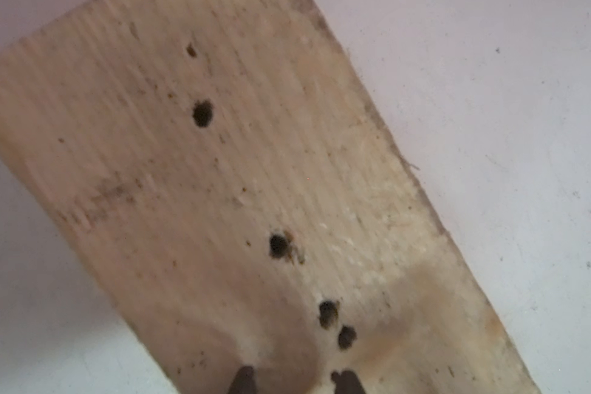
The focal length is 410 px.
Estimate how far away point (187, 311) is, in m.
0.095
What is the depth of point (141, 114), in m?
0.094
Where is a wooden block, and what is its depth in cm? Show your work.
Pixel: (166, 181)
Opposite edges: (147, 347), (420, 189)
Apparent span = sqrt((420 - 147)^2 + (347 - 189)^2) = 315 px
Physical span ≈ 8.0 cm
Distance = focal length * physical span / apparent span = 410 * 8.0 / 315 = 10.4 cm
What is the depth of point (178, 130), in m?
0.096
